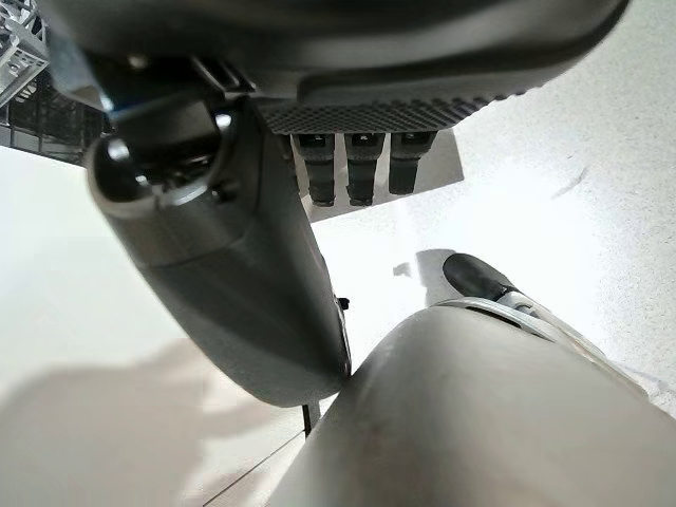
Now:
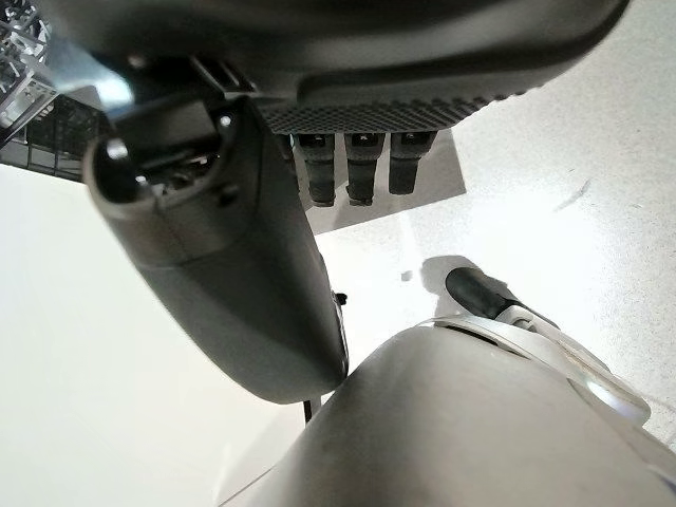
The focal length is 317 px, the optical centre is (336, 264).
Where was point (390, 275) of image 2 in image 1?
[388, 267]
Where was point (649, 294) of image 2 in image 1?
[643, 280]
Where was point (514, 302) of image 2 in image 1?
[513, 289]
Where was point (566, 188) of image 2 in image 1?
[564, 175]
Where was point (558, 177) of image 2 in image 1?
[556, 164]
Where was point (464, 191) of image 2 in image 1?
[462, 178]
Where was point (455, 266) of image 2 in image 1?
[453, 253]
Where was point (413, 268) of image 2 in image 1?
[409, 258]
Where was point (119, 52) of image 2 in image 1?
on the gripper
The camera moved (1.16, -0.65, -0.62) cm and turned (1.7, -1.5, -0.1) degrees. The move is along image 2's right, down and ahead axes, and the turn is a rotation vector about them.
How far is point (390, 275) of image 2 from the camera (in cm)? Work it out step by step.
Same point in image 1: (388, 267)
Lens distortion: small
With the camera's turn undone = (388, 267) rotated by (-1.7, 1.5, 0.1) degrees = (397, 277)
Disparity in x = 397 - 390 = 7 px, too small to triangulate
Estimated depth ≈ 67.5 cm
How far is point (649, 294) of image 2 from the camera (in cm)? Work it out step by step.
Same point in image 1: (643, 280)
Lens distortion: small
With the camera's turn undone = (643, 280) rotated by (-1.7, 1.5, 0.1) degrees = (660, 291)
Disparity in x = 660 - 649 = 11 px
Pixels from centre = 660 - 336 = 324 px
Depth = (focal length · move right - pixels from centre · move ahead) / disparity = (317 · 1.16 - 324 · (-0.62)) / 11 = (367.72 - (-200.88)) / 11 = 568.6 / 11 = 51.7 cm
